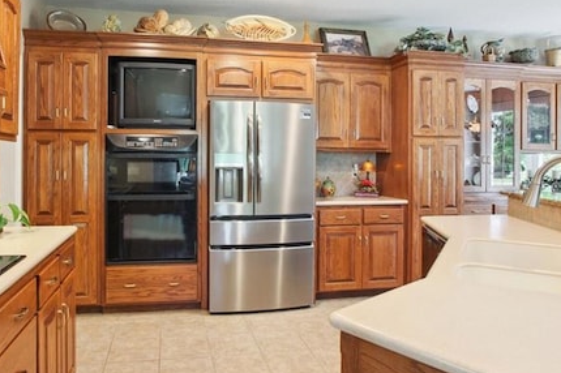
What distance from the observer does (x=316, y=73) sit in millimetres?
3576

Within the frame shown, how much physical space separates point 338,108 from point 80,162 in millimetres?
2331

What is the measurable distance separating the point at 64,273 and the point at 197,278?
58.7 inches

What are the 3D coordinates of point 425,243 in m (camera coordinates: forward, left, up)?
(2.49, -0.85, -0.33)

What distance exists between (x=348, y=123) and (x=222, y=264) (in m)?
1.77

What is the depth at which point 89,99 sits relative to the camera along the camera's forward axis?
2.89 m

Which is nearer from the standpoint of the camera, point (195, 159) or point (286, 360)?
point (286, 360)

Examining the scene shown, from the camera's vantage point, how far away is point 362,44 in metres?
3.94

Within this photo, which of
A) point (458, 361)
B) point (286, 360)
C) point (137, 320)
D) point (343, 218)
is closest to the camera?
point (458, 361)

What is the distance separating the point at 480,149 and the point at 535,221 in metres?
1.95

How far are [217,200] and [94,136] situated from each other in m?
1.09

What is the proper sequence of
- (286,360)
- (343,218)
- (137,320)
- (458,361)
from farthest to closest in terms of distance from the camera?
(343,218) → (137,320) → (286,360) → (458,361)

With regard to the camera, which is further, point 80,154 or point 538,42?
point 538,42

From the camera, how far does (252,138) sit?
309 centimetres

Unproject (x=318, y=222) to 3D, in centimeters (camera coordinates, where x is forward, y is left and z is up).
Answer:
(351, -31, -30)

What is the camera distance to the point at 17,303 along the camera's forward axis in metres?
1.23

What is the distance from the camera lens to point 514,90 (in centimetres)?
422

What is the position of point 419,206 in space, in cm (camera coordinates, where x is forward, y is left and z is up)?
(375, -123, -17)

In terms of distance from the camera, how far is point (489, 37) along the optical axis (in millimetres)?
4446

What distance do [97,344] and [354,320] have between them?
7.54 ft

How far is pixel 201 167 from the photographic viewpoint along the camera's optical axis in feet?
10.2

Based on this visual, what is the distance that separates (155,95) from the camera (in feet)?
9.83
